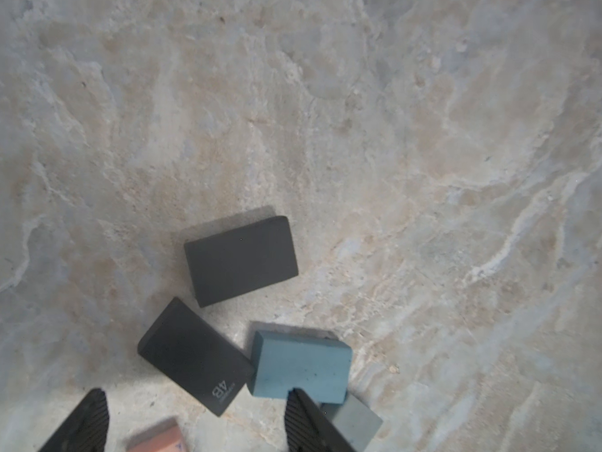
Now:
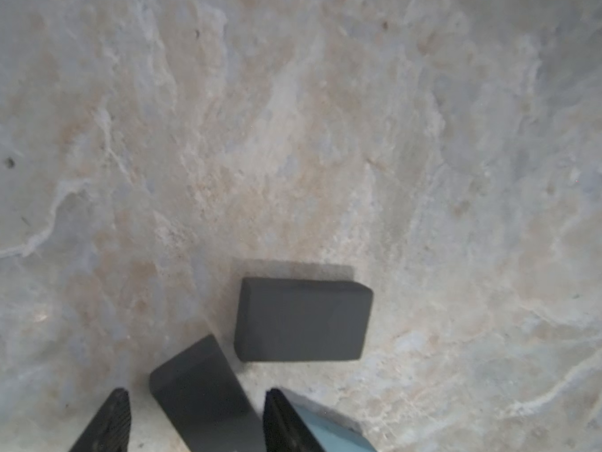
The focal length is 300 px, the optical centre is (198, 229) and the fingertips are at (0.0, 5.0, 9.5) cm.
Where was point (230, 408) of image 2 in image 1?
[206, 347]
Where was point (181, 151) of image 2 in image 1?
[102, 169]
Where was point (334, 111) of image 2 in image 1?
[207, 95]
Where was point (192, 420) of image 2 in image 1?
[179, 367]
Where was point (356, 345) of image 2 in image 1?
[292, 264]
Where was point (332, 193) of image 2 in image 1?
[231, 156]
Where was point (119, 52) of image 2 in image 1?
[34, 119]
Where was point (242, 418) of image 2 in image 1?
[219, 352]
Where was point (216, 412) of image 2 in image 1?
[196, 353]
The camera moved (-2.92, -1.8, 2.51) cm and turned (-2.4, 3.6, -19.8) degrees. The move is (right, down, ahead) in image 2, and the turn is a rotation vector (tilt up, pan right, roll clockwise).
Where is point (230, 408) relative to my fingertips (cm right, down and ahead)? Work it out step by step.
Same point in image 1: (206, 347)
Lens distortion: small
Corrected for the turn = (206, 347) rotated by (2.4, -3.6, 19.8) degrees = (150, 326)
Disparity in y = 326 - 408 = -82 px
Pixels from centre = 326 - 229 = 97 px
Depth = (focal length × move down - pixels from centre × move ahead) / disparity = (300 × (-1.8) - 97 × 2.51) / (-82) = (-540 - 243.47) / (-82) = -783.47 / (-82) = 9.6 cm
Right of the camera ≈ 1.0 cm
Down from the camera ≈ 5.3 cm
From the fingertips = (right, down, depth) - fingertips = (1.0, 5.3, 9.6) - (0.0, 5.0, 9.5) = (1.0, 0.3, 0.1) cm
Between the fingers? yes
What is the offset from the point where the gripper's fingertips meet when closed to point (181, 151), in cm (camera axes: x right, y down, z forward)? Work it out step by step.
Same point in image 1: (102, 169)
Lens distortion: small
Corrected for the turn = (102, 169) rotated by (2.4, -3.6, 19.8) degrees = (109, 121)
Disparity in x = 109 - 181 = -72 px
Pixels from centre = 109 - 198 = -89 px
Depth = (focal length × move right - pixels from centre × move ahead) / disparity = (300 × (-2.92) - (-89) × 2.51) / (-72) = (-876 - (-223.39)) / (-72) = -652.61 / (-72) = 9.1 cm
Right of the camera ≈ -0.5 cm
Down from the camera ≈ -2.2 cm
From the fingertips = (right, down, depth) - fingertips = (-0.5, -2.2, 9.1) - (0.0, 5.0, 9.5) = (-0.5, -7.2, -0.4) cm
Between the fingers? no
